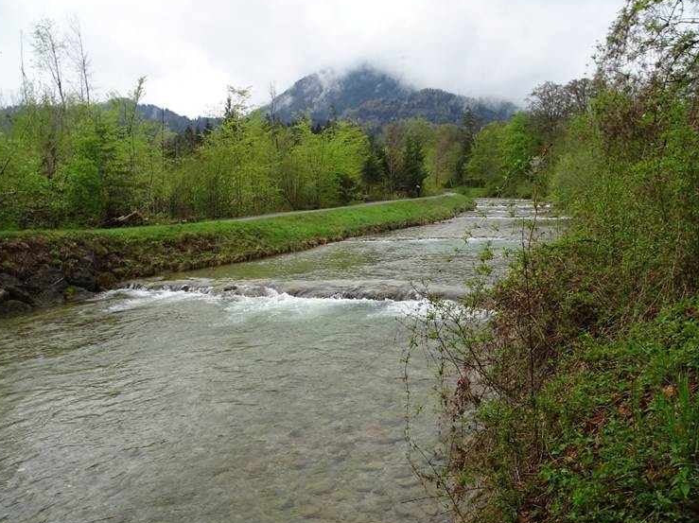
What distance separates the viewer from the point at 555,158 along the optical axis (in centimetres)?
3932

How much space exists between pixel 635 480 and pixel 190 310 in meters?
11.7

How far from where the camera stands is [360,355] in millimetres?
8495

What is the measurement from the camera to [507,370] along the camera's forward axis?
4975 millimetres

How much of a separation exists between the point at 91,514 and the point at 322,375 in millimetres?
3854

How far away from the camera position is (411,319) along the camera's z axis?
10758mm

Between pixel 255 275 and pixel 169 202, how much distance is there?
15.6 meters

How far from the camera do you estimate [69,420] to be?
6.36 m

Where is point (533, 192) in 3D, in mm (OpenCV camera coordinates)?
(1619, -606, 4106)

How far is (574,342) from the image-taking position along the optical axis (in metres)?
4.72

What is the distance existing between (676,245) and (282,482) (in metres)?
4.83

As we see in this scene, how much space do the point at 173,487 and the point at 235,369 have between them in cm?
339

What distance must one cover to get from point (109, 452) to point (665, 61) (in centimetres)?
859

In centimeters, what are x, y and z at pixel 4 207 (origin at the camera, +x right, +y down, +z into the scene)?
(-1432, -223, 1871)

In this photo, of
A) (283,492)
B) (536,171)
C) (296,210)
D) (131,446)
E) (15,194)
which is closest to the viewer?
(536,171)

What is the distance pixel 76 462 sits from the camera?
17.4 ft

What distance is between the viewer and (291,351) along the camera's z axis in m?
8.92

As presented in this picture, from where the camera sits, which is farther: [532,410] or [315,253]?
[315,253]

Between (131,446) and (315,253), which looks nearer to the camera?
(131,446)

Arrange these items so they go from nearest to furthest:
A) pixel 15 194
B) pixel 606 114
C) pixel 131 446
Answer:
pixel 131 446
pixel 606 114
pixel 15 194

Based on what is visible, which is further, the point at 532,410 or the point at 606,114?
the point at 606,114

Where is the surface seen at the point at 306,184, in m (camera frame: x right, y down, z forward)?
(-3.79, -6.75, 40.66)

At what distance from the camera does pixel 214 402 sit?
6.81 m
